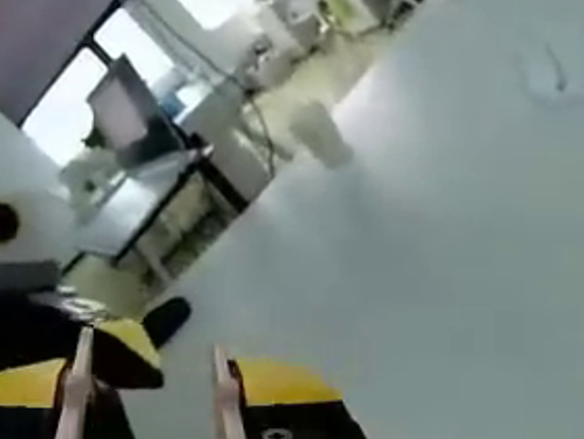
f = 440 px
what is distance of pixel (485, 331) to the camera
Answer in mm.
323
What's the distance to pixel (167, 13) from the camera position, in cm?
431
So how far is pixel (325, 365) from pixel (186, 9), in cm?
481
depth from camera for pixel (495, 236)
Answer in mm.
385
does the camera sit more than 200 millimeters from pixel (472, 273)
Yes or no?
Yes.
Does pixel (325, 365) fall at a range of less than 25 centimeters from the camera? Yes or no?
No.
